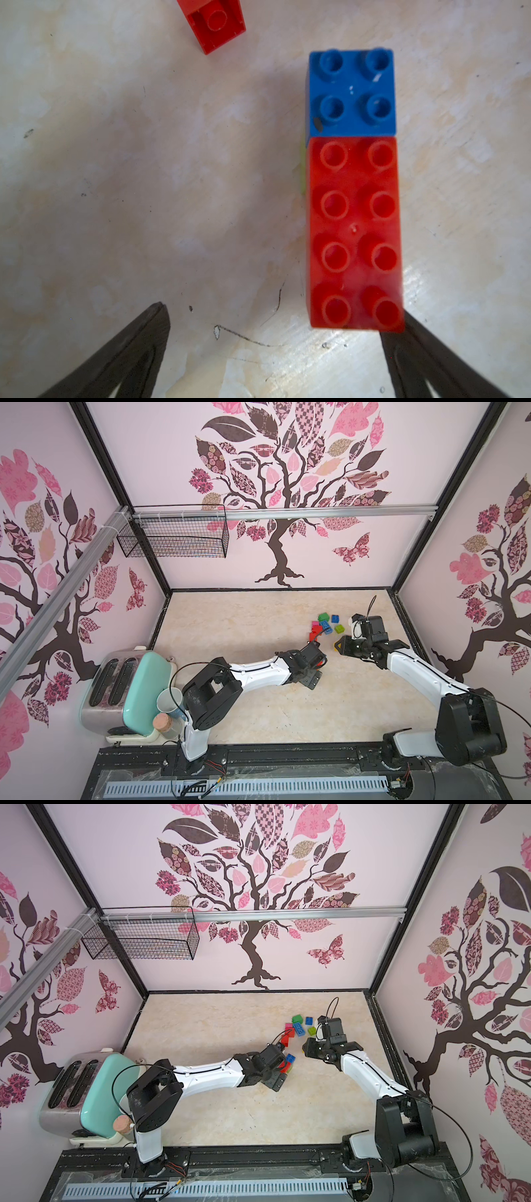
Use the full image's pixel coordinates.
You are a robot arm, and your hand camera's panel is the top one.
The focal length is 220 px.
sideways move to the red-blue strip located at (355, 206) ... 2.9 cm right.
